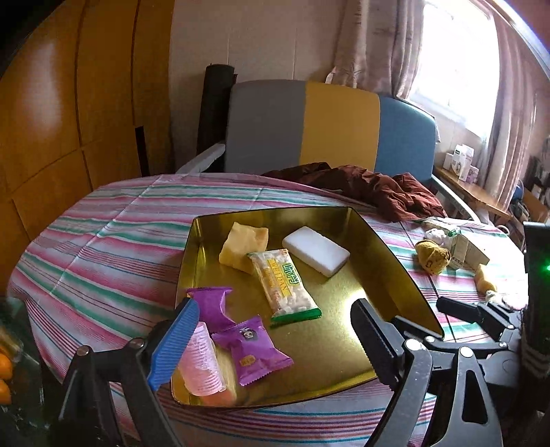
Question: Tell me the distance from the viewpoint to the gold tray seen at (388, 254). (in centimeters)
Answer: About 27.0 cm

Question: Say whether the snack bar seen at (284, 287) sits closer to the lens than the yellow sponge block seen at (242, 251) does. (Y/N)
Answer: Y

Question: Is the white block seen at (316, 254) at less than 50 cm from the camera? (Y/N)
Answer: Y

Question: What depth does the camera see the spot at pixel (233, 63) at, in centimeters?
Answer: About 91.6 cm

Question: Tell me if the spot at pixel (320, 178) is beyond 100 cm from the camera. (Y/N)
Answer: N

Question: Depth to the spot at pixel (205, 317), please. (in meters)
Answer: About 0.206 m

